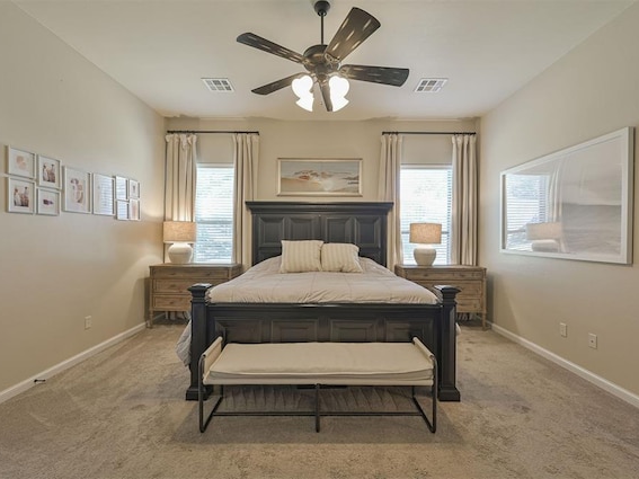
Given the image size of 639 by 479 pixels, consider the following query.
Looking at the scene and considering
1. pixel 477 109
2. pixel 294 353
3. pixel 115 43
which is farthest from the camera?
pixel 477 109

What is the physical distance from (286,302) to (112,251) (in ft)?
8.16

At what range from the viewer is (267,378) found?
200 cm

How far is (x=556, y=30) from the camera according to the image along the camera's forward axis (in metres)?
2.73

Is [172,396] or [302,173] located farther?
[302,173]

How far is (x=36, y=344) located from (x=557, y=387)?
445 centimetres

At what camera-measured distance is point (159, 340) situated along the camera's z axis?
3.81 m

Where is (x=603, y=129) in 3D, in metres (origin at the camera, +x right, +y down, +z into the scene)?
(2.41, -0.94, 2.68)

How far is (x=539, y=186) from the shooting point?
3.40 m

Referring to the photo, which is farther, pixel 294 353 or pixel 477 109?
pixel 477 109

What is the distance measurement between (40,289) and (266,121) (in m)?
3.44

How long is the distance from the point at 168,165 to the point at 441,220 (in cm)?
425

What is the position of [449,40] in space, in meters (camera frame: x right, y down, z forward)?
(1.17, -1.81, 2.85)

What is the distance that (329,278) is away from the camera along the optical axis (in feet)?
10.1

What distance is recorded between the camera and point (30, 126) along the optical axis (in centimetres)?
261

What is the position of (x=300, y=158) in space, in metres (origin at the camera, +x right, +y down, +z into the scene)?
(-0.29, -1.24, 4.78)

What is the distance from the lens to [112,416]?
2.21 metres

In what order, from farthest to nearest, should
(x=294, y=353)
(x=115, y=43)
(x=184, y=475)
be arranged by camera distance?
(x=115, y=43)
(x=294, y=353)
(x=184, y=475)

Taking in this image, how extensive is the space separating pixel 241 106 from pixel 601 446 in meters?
4.78

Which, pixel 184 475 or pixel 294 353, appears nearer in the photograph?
pixel 184 475

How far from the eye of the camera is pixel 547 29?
2.71 metres

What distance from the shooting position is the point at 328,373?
1.99m

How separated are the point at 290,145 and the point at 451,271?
2.95 m
